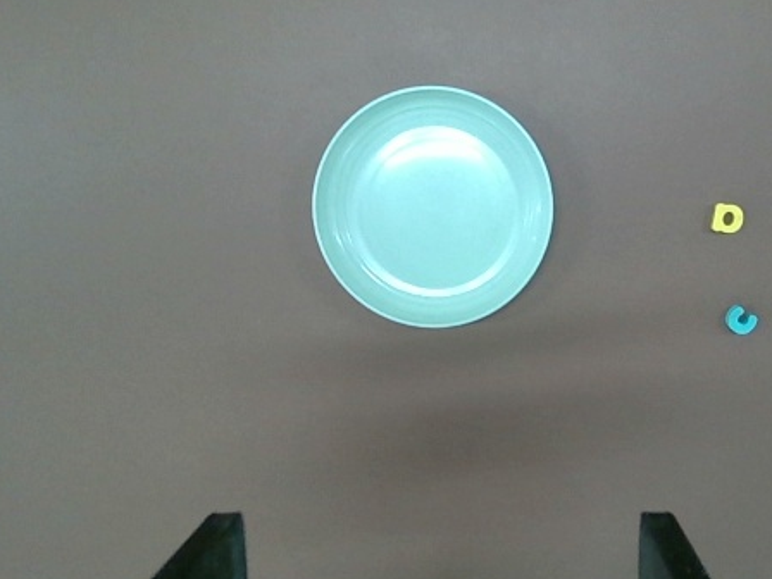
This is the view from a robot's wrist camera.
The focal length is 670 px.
Is the gripper going to be short of the green plate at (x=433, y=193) even after moving 20 centimetres in the direction it points? Return a boolean.
Answer: true
In the gripper's camera frame: up or down to point at the green plate?
Answer: up
You're trying to reach the green plate. Move left or right?
Answer: left
